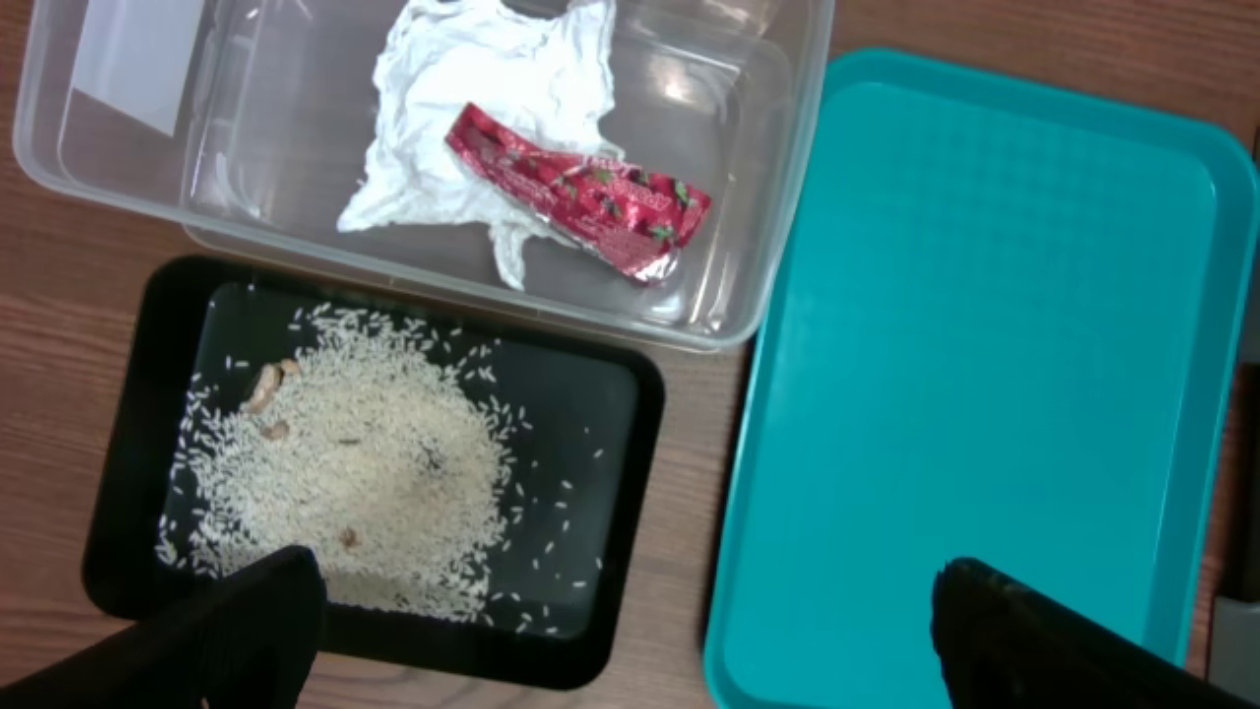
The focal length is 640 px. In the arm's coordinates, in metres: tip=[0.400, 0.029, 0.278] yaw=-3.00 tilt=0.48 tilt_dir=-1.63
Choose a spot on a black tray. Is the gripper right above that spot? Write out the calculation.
Black tray: pixel (587, 386)
Spot straight below the gripper: (579, 420)
Offset right in the picture ≈ 0.005 m
Offset up in the picture ≈ 0.020 m
Picture right, in the arm's axes = (cos(yaw), sin(yaw)) = (cos(-3.00), sin(-3.00)) = (-0.990, -0.141)
Picture up, in the arm's axes = (-sin(yaw), cos(yaw)) = (0.141, -0.990)
Move = offset right × picture right + offset up × picture up = 0.005 × (-0.990, -0.141) + 0.020 × (0.141, -0.990) = (-0.002, -0.021) m
New position = tip + move = (0.400, 0.029) + (-0.002, -0.021) = (0.398, 0.008) m
Length of the move = √((-0.002)² + (-0.021)²) = 0.021 m
Lined up (within 0.02 m)? 0.021 ≥ 0.02, so no
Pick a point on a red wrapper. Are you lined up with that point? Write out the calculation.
Red wrapper: pixel (632, 213)
Spot straight below the gripper: (579, 420)
Offset right in the picture ≈ 0.025 m
Offset up in the picture ≈ 0.114 m
Picture right, in the arm's axes = (cos(yaw), sin(yaw)) = (cos(-3.00), sin(-3.00)) = (-0.990, -0.141)
Picture up, in the arm's axes = (-sin(yaw), cos(yaw)) = (0.141, -0.990)
Move = offset right × picture right + offset up × picture up = 0.025 × (-0.990, -0.141) + 0.114 × (0.141, -0.990) = (-0.009, -0.116) m
New position = tip + move = (0.400, 0.029) + (-0.009, -0.116) = (0.391, -0.087) m
Length of the move = √((-0.009)² + (-0.116)²) = 0.116 m
Lined up (within 0.02 m)? 0.116 ≥ 0.02, so no
